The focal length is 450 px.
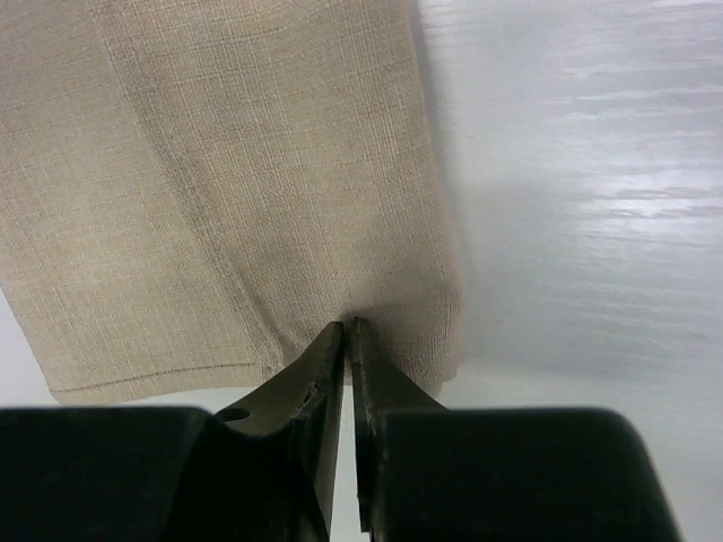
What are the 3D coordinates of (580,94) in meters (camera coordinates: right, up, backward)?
(0.053, 0.044, -0.108)

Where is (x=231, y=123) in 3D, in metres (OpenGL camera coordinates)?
(-0.039, 0.044, -0.130)

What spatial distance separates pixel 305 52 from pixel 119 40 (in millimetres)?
56

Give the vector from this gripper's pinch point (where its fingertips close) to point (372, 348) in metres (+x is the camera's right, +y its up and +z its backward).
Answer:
(0.007, 0.000, 0.034)

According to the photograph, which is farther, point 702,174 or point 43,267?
point 43,267

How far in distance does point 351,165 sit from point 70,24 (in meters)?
0.092

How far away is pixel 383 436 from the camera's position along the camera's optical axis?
3.3cm

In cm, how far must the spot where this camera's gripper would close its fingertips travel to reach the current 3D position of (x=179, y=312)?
6.4

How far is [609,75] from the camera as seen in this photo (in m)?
0.104

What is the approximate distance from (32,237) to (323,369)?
0.439 ft

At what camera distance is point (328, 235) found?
0.138m

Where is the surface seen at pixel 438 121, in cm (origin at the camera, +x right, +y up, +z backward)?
(2.0, 4.1, -11.9)

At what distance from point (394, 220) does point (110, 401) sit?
14.7 cm

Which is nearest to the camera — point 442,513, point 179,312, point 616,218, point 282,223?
point 442,513

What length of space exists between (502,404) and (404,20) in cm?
12.2

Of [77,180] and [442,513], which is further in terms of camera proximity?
[77,180]

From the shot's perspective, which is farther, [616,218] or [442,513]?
[616,218]

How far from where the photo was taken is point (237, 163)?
0.134 metres

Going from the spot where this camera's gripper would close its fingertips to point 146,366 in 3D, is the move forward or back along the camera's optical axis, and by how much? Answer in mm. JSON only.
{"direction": "forward", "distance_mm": 25}

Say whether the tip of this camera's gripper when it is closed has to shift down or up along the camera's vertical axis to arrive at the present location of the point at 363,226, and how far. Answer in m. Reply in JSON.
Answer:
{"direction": "up", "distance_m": 0.033}

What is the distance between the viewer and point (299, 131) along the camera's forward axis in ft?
0.418

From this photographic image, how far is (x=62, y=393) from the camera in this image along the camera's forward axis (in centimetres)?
18.9

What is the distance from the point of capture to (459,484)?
1.20 inches

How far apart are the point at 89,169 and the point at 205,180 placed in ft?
0.143

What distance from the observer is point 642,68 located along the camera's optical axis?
10.2 centimetres

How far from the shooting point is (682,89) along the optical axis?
10.2 centimetres

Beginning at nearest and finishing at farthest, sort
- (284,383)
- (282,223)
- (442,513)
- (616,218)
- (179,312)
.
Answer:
(442,513), (284,383), (616,218), (282,223), (179,312)
